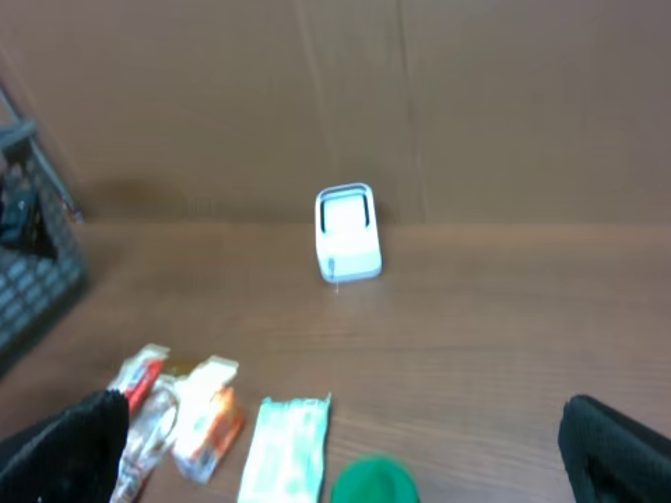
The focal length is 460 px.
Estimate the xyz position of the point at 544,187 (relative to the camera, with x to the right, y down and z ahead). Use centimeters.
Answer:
(30.5, -9.3, 65.2)

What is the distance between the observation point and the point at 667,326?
482 millimetres

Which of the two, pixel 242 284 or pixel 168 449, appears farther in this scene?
pixel 242 284

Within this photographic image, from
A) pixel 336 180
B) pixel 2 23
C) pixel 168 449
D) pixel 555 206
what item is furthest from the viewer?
pixel 2 23

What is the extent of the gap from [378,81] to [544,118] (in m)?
0.23

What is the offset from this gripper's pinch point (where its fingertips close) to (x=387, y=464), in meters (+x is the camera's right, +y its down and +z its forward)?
(0.038, 0.128, 0.249)

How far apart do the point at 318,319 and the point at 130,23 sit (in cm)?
57.0

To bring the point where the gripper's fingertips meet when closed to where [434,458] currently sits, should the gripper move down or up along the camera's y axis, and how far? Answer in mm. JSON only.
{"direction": "down", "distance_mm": 161}

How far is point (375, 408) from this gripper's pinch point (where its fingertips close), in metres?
0.41

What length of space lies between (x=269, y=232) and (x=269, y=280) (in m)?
0.14

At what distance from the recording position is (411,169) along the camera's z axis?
0.71 meters

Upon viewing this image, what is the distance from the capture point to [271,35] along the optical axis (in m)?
0.66

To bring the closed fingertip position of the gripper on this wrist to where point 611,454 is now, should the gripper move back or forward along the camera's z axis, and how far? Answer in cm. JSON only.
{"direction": "back", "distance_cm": 1.8}

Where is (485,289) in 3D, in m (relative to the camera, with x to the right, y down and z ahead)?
(0.197, 0.050, 0.589)

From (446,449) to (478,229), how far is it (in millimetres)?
369

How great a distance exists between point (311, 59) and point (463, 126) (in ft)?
0.80

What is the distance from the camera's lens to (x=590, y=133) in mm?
584

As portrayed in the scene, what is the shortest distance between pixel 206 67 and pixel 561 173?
57.2 centimetres

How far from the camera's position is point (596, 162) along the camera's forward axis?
0.60 metres

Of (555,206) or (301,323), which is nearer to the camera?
(301,323)

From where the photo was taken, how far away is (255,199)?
0.88 m

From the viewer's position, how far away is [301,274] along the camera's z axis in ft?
2.31

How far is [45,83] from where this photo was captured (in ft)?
2.91

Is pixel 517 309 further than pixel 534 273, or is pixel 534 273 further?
pixel 534 273

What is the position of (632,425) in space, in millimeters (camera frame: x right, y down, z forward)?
(50, 30, 75)

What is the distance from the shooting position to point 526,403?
0.45 metres

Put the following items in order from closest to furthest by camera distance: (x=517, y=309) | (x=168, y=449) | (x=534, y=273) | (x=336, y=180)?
(x=168, y=449), (x=517, y=309), (x=534, y=273), (x=336, y=180)
